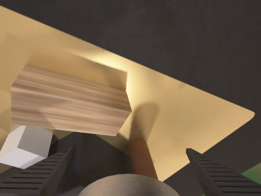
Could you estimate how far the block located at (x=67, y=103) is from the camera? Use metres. 0.097
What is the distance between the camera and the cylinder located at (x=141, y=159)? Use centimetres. 17.4
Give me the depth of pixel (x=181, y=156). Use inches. 10.2
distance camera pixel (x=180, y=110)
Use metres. 0.170
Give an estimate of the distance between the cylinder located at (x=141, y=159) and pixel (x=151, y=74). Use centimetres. 10.3
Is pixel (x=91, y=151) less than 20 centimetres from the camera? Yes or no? yes
